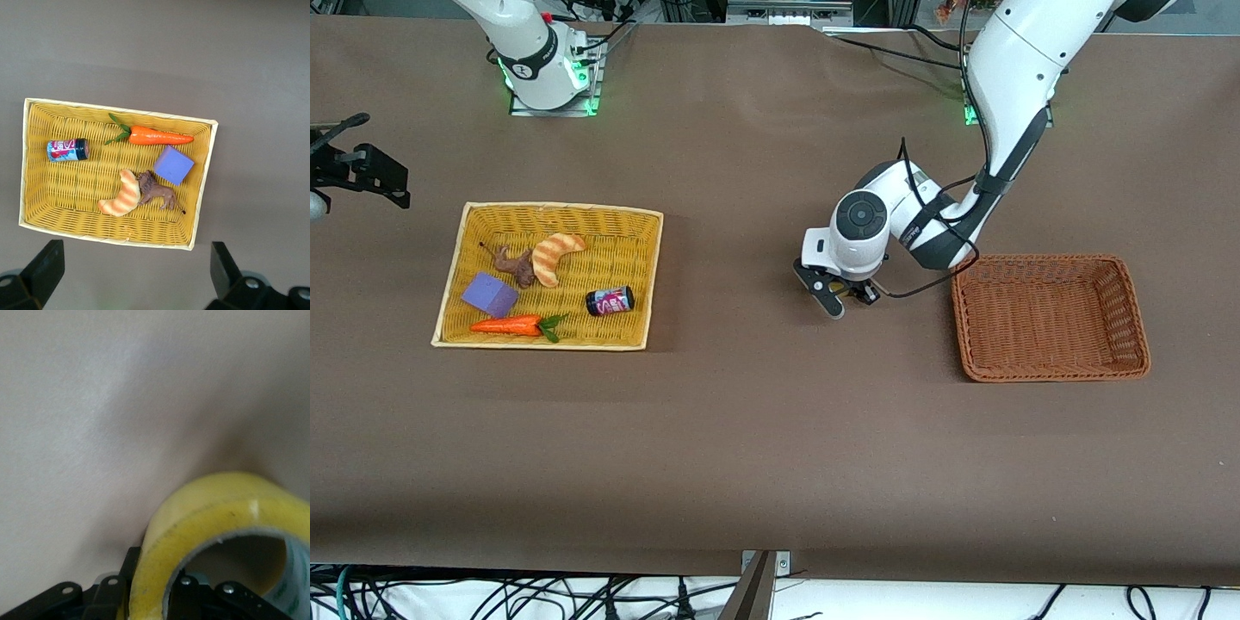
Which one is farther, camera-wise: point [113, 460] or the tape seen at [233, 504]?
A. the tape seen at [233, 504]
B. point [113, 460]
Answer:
B
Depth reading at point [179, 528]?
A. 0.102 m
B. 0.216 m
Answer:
A
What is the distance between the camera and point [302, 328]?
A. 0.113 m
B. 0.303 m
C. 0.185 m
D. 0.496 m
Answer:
A
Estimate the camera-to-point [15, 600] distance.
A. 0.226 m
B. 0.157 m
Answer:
B
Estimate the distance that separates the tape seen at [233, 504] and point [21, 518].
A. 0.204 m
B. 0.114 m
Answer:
B
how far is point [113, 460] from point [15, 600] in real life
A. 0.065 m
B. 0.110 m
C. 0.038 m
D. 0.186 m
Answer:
B
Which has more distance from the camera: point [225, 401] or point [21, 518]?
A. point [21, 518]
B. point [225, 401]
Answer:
A
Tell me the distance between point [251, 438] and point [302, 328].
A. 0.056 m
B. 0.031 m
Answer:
A
